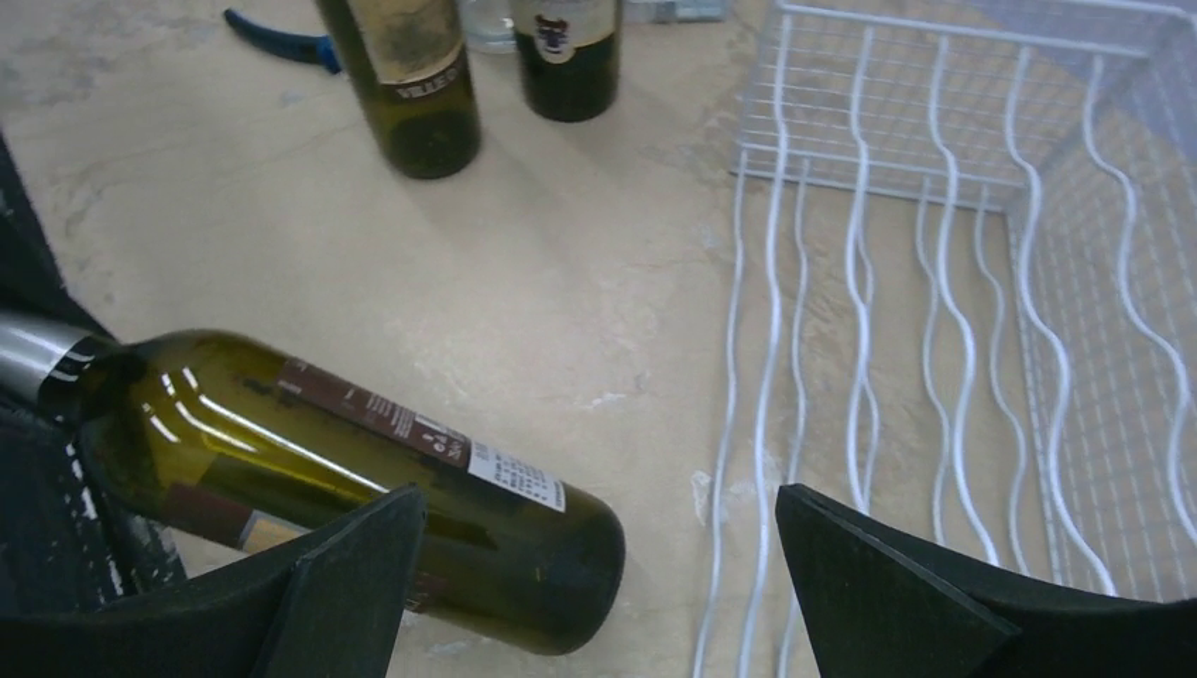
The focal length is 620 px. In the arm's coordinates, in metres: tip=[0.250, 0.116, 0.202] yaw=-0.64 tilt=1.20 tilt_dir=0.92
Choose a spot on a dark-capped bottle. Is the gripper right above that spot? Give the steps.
Dark-capped bottle: at (566, 28)
Where the gripper would land: (595, 565)
Gap right in the image ≈ -0.018 m
Gap up in the image ≈ 0.313 m
Image right, in the arm's axes = (cos(yaw), sin(yaw)) = (cos(-0.64), sin(-0.64)) = (0.802, -0.597)
Image up, in the arm's axes = (-sin(yaw), cos(yaw)) = (0.597, 0.802)
Move = gap right × image right + gap up × image up = -0.018 × (0.802, -0.597) + 0.313 × (0.597, 0.802) = (0.172, 0.262) m
Target = tip + move = (0.250, 0.116) + (0.172, 0.262) = (0.422, 0.378) m
Distance to move = √(0.172² + 0.262²) = 0.313 m
Lined up (within 0.02 m)? 0.313 ≥ 0.02, so no
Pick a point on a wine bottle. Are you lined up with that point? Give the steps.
Wine bottle: at (397, 36)
Where the gripper would land: (595, 565)
Gap right in the image ≈ -0.105 m
Gap up in the image ≈ 0.258 m
Image right, in the arm's axes = (cos(yaw), sin(yaw)) = (cos(-0.64), sin(-0.64)) = (0.802, -0.597)
Image up, in the arm's axes = (-sin(yaw), cos(yaw)) = (0.597, 0.802)
Move = gap right × image right + gap up × image up = -0.105 × (0.802, -0.597) + 0.258 × (0.597, 0.802) = (0.070, 0.270) m
Target = tip + move = (0.250, 0.116) + (0.070, 0.270) = (0.320, 0.386) m
Distance to move = √(0.070² + 0.270²) = 0.279 m
Lined up (within 0.02 m)? 0.279 ≥ 0.02, so no
